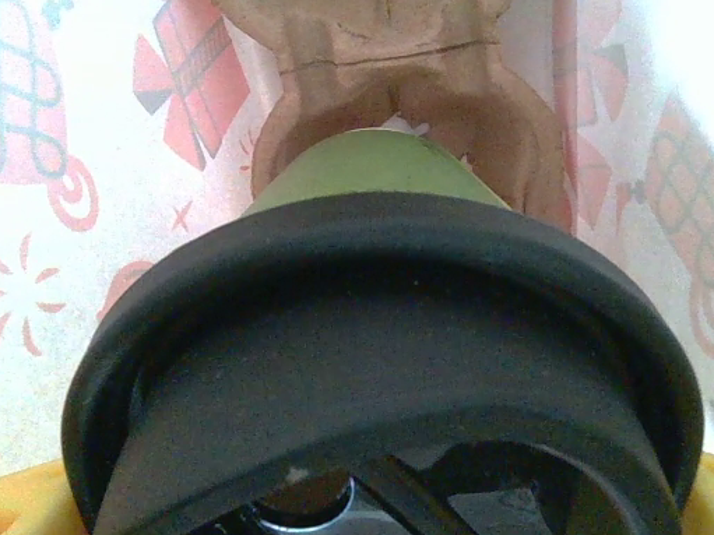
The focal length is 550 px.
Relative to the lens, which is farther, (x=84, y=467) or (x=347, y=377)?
(x=84, y=467)

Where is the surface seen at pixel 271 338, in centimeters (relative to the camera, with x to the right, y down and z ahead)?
(-1.0, 0.8, 6.3)

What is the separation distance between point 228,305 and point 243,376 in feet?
0.034

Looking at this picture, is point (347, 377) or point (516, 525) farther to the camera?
point (516, 525)

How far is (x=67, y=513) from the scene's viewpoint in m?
0.075

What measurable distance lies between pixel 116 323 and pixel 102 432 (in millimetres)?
18

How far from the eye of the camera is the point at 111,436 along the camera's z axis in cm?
7.5

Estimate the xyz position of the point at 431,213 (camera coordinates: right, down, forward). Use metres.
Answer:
(0.008, -0.006, 0.062)

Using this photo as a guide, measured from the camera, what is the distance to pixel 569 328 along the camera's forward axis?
0.219 ft

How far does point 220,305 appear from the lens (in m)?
0.067

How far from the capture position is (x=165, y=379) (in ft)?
0.227

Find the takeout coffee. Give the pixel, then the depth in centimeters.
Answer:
(384,389), 5.4 centimeters

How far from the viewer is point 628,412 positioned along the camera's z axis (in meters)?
0.064

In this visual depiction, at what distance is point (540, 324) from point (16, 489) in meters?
0.074

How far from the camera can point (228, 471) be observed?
0.054 m

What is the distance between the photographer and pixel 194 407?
62 millimetres

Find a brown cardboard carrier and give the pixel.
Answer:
(370, 11)
